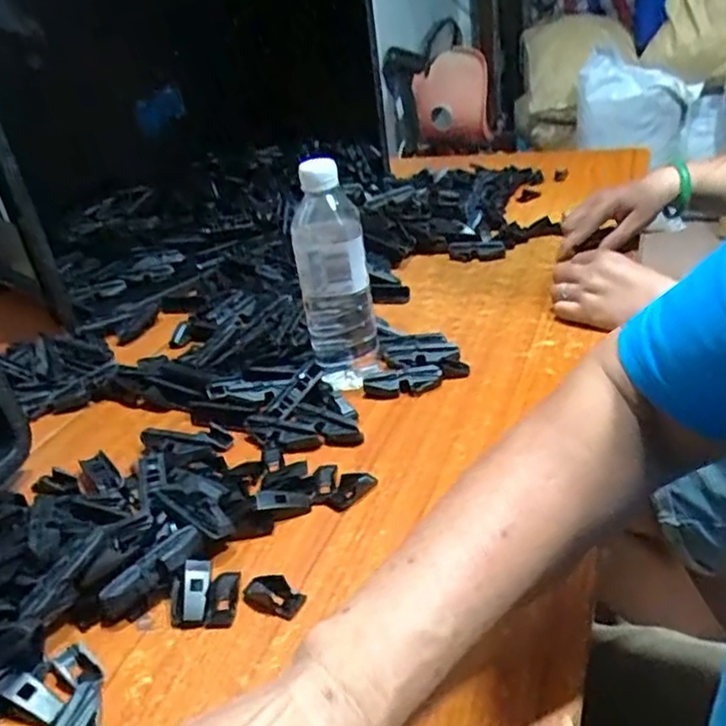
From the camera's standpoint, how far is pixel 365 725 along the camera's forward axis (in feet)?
0.89

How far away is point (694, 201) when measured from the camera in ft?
2.87

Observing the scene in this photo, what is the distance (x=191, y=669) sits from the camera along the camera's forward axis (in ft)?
1.31

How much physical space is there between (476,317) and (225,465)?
340 millimetres

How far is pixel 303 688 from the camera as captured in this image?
28.2cm

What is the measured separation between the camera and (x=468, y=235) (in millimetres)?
953

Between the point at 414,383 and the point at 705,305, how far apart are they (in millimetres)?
347

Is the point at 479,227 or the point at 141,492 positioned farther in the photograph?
the point at 479,227

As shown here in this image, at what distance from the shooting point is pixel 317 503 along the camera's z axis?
0.52m

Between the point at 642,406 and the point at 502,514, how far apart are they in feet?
0.29

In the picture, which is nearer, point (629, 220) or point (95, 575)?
point (95, 575)

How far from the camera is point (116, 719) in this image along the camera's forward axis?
377 millimetres

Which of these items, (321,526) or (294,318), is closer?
(321,526)

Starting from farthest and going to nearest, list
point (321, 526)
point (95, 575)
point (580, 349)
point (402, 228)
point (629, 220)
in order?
point (402, 228), point (629, 220), point (580, 349), point (321, 526), point (95, 575)

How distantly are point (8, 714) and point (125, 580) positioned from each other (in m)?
0.09

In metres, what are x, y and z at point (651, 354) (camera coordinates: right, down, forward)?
(0.141, -0.004, 0.327)

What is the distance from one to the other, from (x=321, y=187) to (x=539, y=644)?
399 mm

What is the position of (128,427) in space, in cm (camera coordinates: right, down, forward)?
(-22.8, 6.3, 64.9)

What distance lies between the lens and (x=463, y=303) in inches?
31.22

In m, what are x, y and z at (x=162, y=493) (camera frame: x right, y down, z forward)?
(-0.149, 0.098, 0.498)

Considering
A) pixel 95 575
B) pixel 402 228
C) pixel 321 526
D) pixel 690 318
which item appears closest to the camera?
pixel 690 318

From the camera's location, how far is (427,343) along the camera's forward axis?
2.235ft

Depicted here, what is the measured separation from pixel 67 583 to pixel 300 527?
0.16 meters
